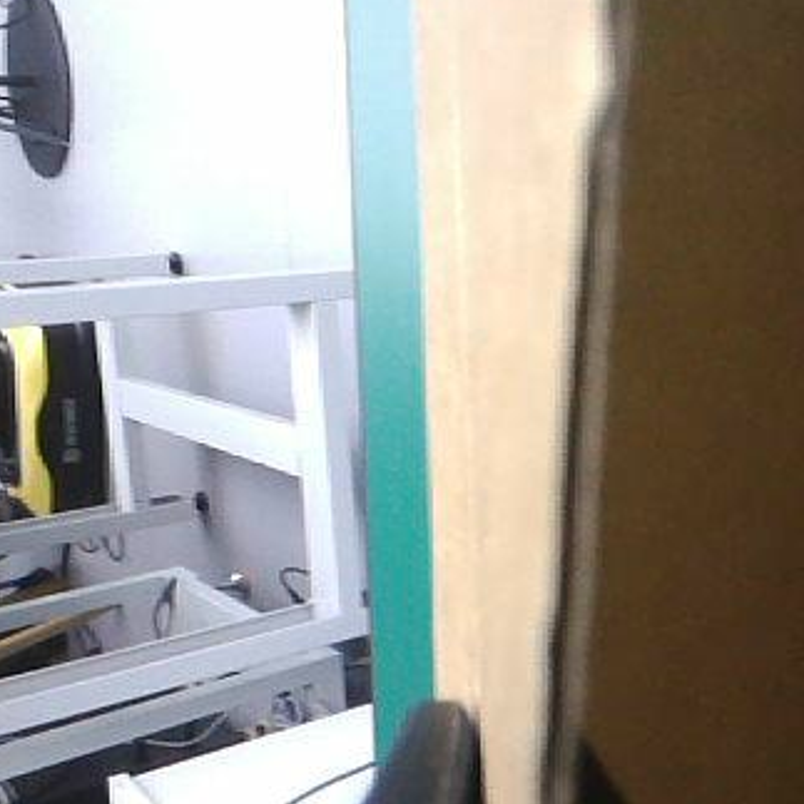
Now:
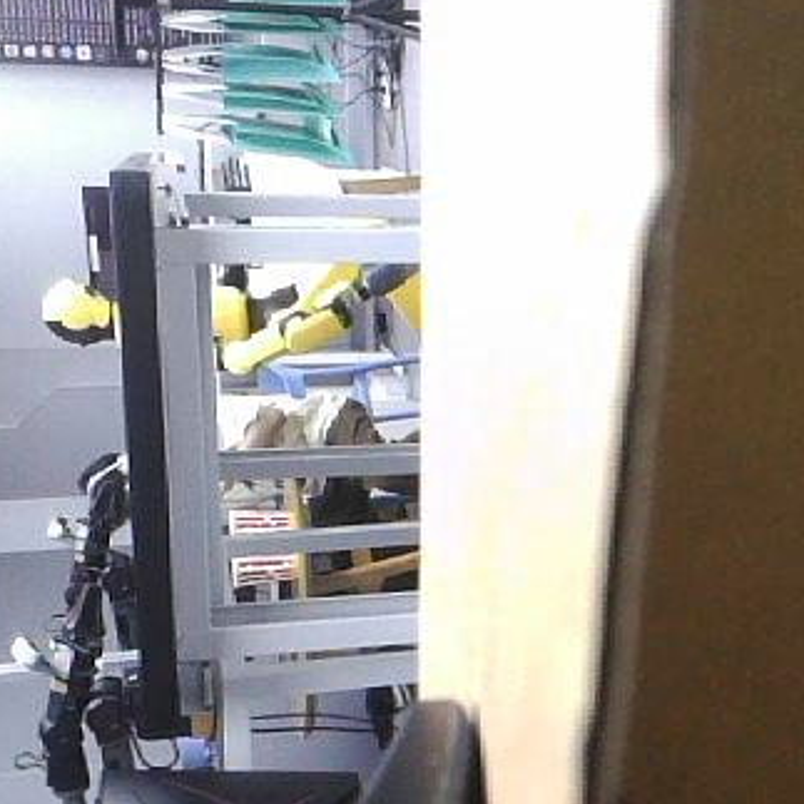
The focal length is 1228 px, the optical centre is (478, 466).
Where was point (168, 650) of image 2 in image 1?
out of view
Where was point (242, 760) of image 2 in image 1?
out of view
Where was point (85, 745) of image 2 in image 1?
out of view
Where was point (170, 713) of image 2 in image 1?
out of view
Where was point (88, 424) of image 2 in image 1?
out of view
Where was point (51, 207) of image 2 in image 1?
out of view
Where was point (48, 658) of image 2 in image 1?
out of view
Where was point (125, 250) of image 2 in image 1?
out of view
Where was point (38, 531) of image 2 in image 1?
out of view
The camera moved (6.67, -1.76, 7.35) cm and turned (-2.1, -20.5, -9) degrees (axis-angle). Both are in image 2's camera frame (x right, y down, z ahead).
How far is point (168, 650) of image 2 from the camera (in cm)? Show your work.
Match in image 1: out of view, so can't triangulate
Depth by eye: about 195.9 cm
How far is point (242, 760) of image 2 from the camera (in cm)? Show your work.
Match in image 1: out of view, so can't triangulate
Depth by eye: about 226.2 cm
